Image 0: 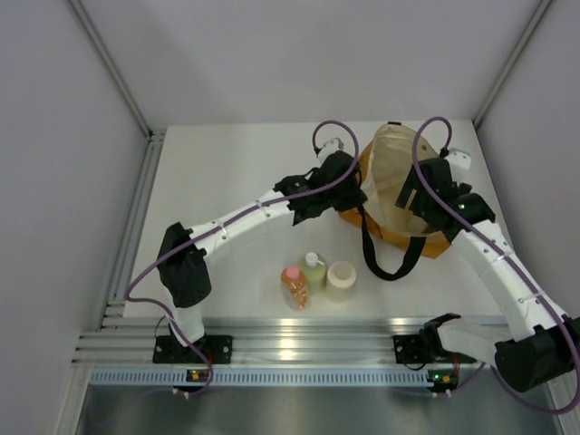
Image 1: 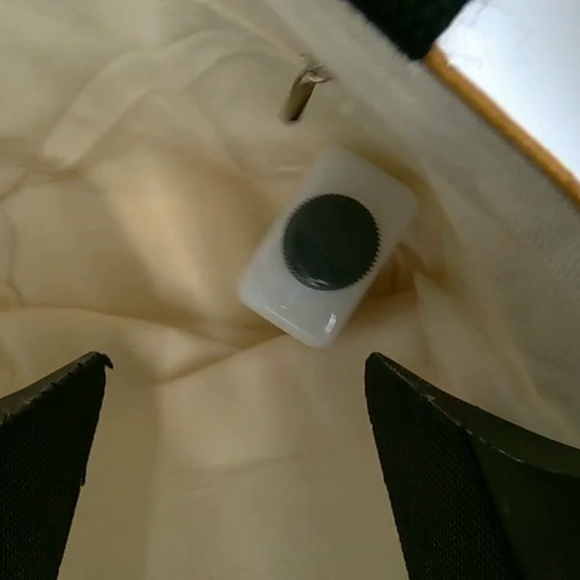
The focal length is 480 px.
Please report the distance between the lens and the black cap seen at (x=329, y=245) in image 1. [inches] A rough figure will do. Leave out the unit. 7
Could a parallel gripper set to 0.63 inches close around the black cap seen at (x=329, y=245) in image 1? no
